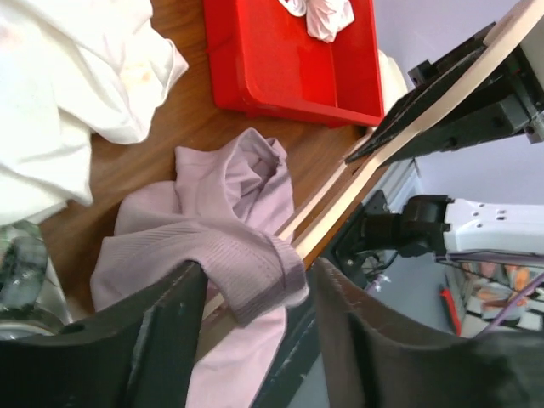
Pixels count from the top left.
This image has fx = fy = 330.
Operator: From where this photo was taken, how far away is the surface at (x=461, y=161)?
A. 150 cm
B. 72 cm
Robot: B. 72 cm
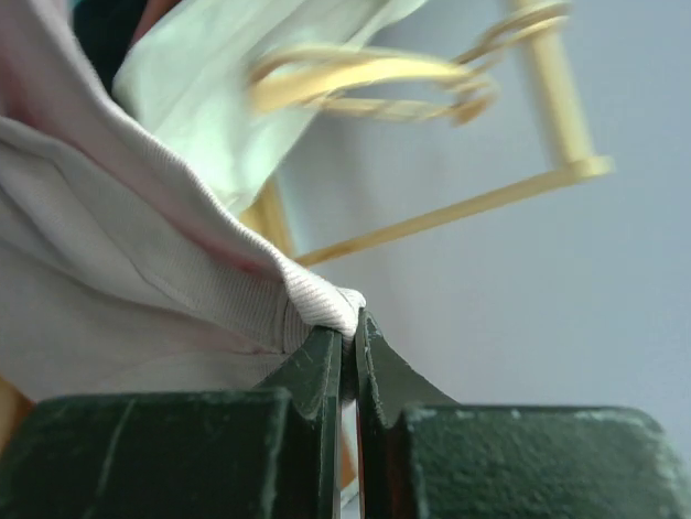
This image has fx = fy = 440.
Operator: From where this photo was taken, how far away is the surface at (x=547, y=305)?
A. 67 cm
B. 123 cm
Robot: A. 67 cm
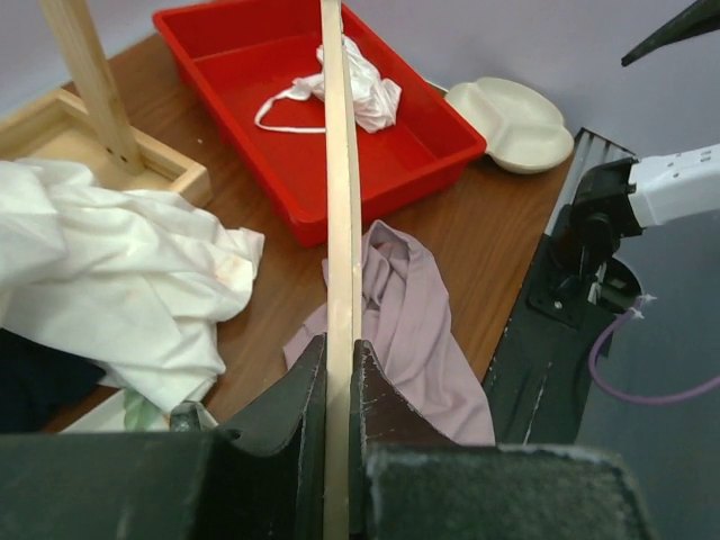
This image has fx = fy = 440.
Operator: From where this photo was taken, how far away is the surface at (x=307, y=79)?
A. 67 cm
B. 187 cm
C. 40 cm
D. 112 cm
Robot: A. 67 cm
